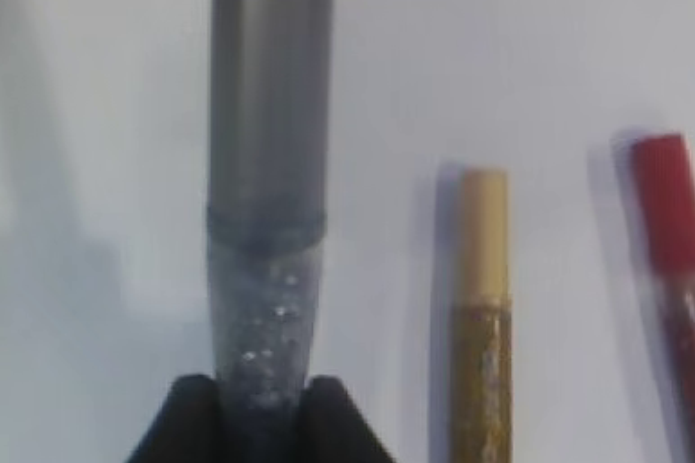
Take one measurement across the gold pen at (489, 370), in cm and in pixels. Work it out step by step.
Physical size ≈ 1.3 cm
Edges: (453, 370), (511, 370)
Size in pixels = 511 - 453 = 58 px
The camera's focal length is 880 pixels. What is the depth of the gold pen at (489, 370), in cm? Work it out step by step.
Depth = focal length × physical size / size in pixels = 880 × 1.3 / 58 = 19.7 cm
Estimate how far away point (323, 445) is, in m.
0.097
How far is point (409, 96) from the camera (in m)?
0.218
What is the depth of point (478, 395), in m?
0.201
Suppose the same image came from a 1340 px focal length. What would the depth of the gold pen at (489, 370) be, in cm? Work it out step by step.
Depth = focal length × physical size / size in pixels = 1340 × 1.3 / 58 = 30.0 cm
